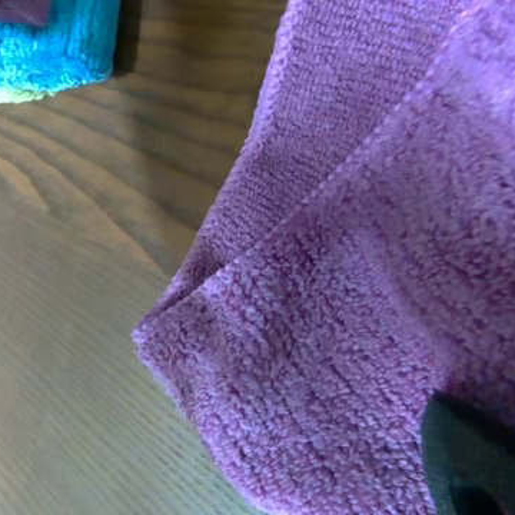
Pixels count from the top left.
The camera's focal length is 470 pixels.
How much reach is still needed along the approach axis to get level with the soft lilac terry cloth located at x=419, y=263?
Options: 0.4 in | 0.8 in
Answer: 0.8 in
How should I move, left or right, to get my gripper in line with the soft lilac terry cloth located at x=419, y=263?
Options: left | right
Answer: right
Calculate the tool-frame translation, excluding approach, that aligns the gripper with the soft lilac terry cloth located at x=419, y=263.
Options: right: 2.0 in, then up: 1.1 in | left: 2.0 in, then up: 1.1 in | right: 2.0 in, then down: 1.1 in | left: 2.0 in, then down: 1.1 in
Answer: right: 2.0 in, then up: 1.1 in
